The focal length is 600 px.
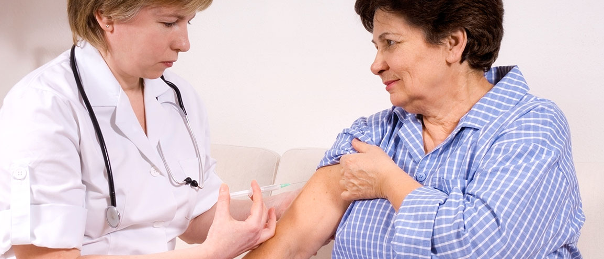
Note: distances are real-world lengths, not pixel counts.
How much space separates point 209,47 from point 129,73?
3.44 ft

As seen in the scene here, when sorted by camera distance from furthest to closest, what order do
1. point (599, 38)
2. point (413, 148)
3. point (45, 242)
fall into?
point (599, 38) → point (413, 148) → point (45, 242)

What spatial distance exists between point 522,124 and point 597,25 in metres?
0.70

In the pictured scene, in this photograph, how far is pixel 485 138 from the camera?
1.42 metres

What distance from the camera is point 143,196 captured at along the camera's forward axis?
159 centimetres

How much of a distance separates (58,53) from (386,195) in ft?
7.35

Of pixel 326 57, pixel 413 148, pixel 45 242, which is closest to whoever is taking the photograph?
pixel 45 242

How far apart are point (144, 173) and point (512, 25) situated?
4.15 ft

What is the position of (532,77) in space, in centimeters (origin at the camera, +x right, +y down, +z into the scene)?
(75, -17, 197)

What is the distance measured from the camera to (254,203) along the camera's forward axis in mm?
1568

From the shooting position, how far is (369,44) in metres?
2.27

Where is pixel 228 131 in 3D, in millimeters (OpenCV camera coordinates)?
(-322, 10, 2621)

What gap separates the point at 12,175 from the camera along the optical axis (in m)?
1.29

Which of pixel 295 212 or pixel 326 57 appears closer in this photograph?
pixel 295 212

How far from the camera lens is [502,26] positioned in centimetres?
152

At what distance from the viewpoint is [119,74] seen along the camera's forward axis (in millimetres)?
1636

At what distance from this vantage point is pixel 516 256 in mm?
1290

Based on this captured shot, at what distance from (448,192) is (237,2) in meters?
1.45

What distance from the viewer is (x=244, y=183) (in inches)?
88.9

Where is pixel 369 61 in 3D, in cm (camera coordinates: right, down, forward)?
(26, -26, 227)

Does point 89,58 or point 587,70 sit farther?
point 587,70

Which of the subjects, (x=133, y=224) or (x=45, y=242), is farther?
(x=133, y=224)

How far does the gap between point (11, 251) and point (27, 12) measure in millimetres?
1975
